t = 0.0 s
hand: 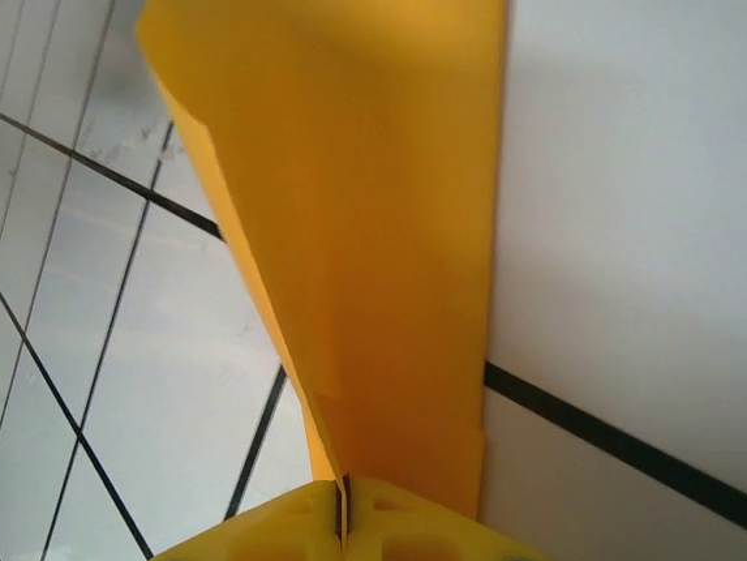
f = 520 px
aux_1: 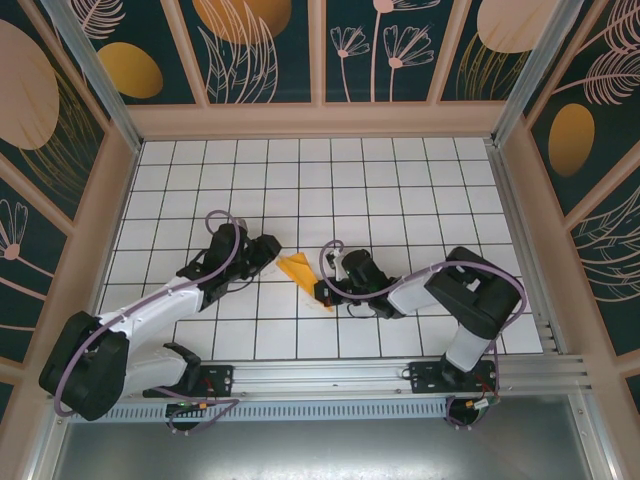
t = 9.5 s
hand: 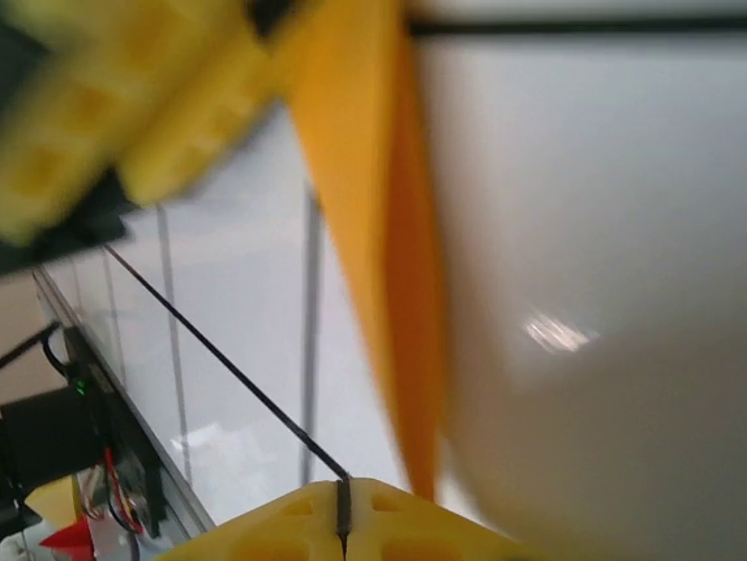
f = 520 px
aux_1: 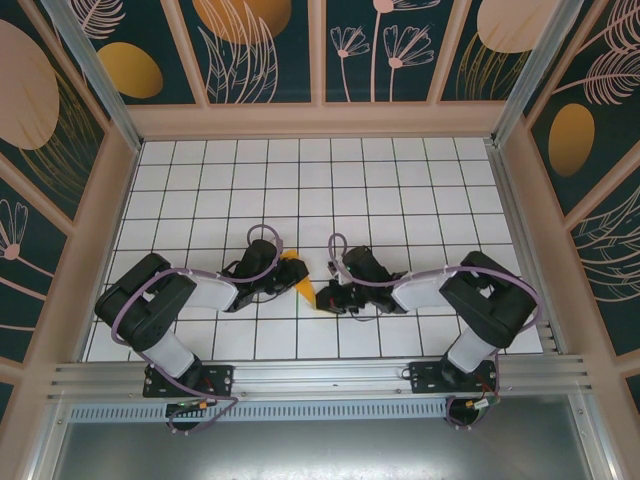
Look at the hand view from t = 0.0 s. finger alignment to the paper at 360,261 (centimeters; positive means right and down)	(0.3, -3.7)
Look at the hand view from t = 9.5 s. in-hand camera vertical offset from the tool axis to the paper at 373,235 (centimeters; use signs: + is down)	-4.5
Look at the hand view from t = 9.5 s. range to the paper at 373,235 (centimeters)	9.1
